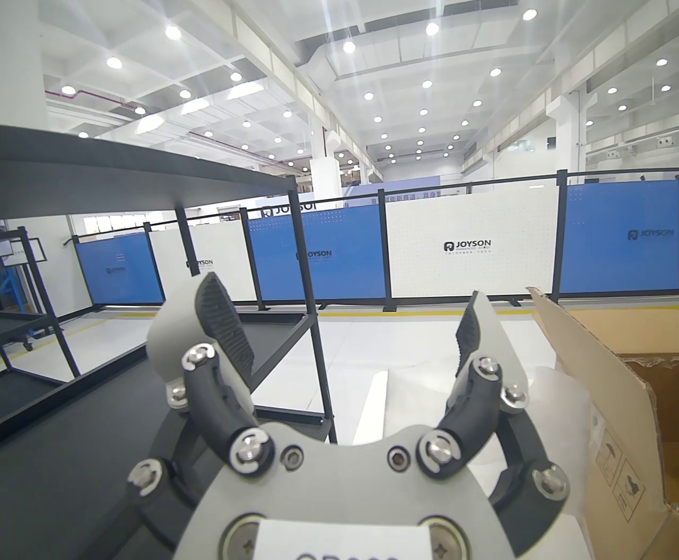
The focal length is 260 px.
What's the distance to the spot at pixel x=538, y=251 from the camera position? 82.3 inches.
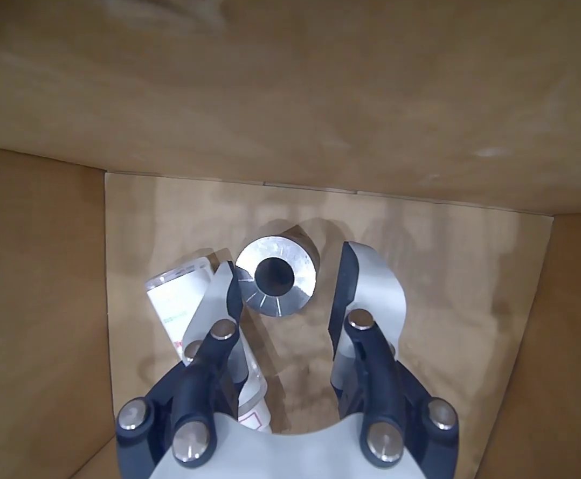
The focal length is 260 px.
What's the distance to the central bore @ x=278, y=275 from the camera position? 4.7 inches.
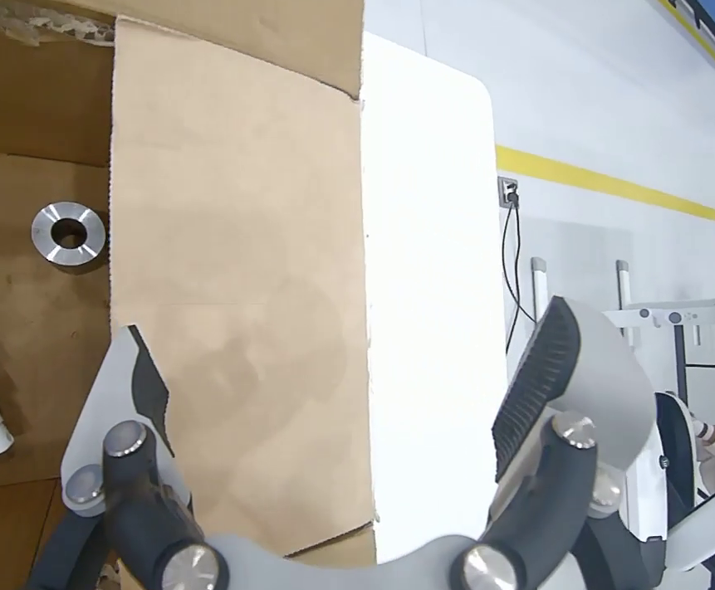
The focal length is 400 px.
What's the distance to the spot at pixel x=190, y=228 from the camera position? 7.0 inches.
